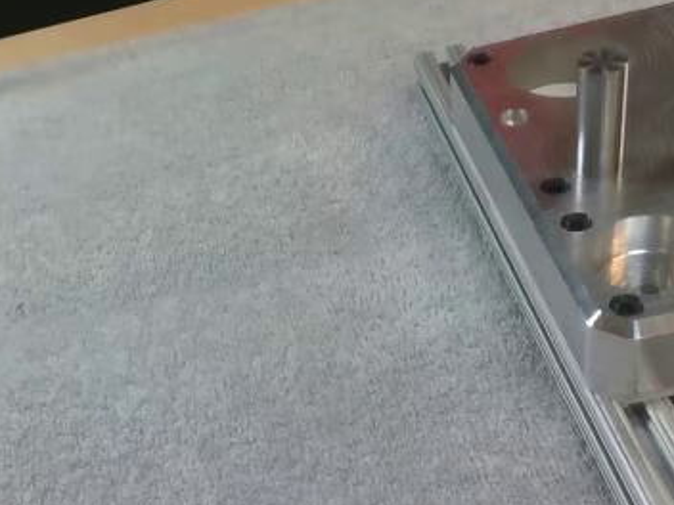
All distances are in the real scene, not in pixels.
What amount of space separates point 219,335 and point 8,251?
12.0cm

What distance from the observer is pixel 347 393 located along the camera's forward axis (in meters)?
0.423

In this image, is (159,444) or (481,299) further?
(481,299)

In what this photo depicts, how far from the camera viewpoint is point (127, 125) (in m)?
0.582

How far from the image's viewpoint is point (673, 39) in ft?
1.563

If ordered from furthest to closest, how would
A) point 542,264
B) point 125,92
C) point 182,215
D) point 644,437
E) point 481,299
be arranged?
point 125,92 > point 182,215 > point 481,299 > point 542,264 > point 644,437

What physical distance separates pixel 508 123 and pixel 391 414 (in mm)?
122

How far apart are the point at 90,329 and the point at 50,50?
24.4 cm

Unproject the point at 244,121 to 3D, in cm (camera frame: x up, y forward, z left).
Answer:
(6.4, 57.2, 4.5)

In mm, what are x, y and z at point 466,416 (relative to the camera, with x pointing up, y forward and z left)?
(-57, 409, -45)

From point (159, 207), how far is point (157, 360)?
10.0cm

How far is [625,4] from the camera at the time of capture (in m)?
0.610

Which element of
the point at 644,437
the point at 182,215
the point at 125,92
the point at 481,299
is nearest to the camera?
the point at 644,437

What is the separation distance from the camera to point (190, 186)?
1.753 ft

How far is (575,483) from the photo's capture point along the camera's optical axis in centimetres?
38.2

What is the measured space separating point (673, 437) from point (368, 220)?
0.176m

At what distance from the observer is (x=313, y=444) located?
1.329ft

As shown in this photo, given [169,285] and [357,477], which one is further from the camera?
[169,285]

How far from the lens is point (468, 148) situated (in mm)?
479

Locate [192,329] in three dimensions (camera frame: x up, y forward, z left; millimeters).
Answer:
(-31, 459, 57)

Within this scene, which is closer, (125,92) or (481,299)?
(481,299)

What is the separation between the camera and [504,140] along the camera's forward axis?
0.442m

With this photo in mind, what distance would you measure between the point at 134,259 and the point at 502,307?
0.519 feet
